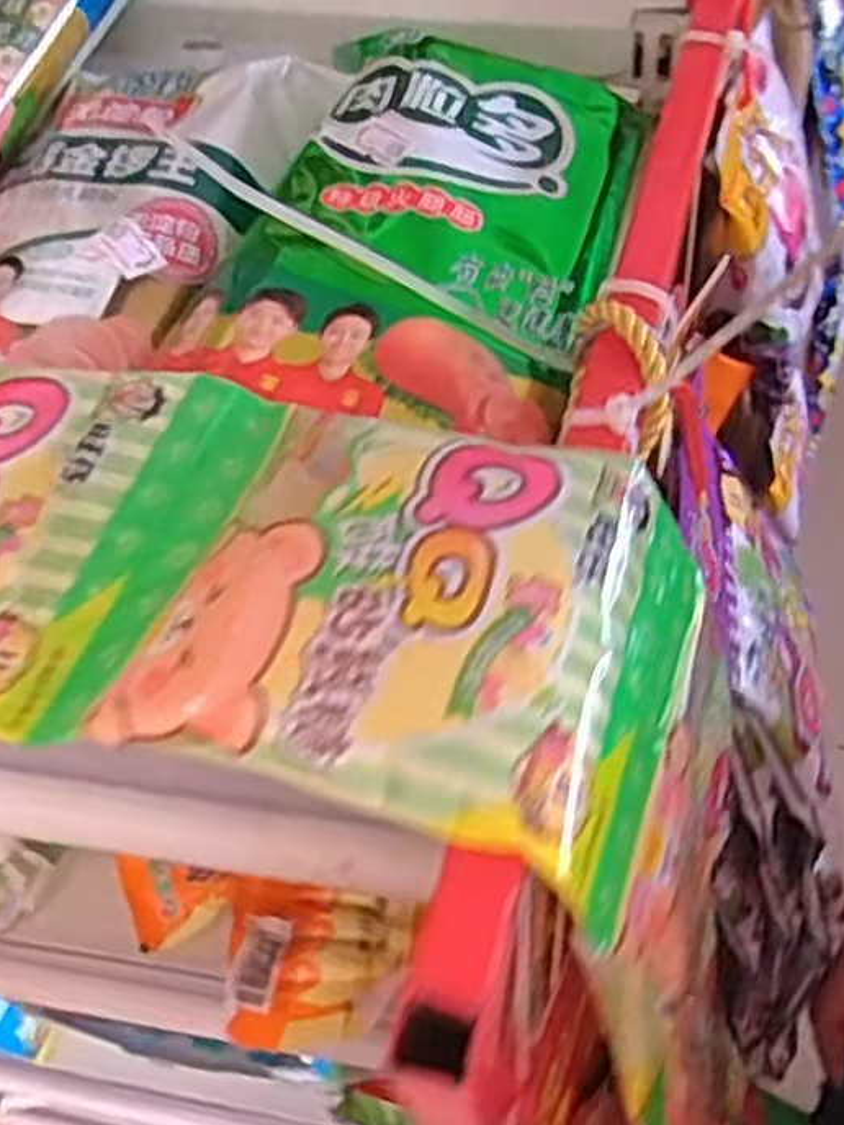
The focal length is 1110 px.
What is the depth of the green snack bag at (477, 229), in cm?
30.1
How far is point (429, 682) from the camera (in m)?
0.197
